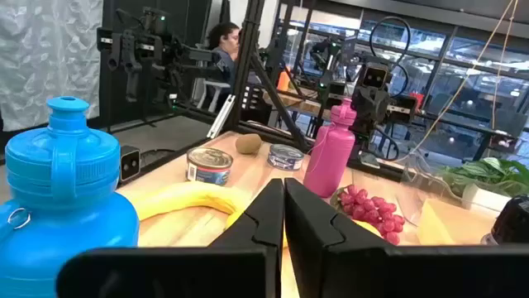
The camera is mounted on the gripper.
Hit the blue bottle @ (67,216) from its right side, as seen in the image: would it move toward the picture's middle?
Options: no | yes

no

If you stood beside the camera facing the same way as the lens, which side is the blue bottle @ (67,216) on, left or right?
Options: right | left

left

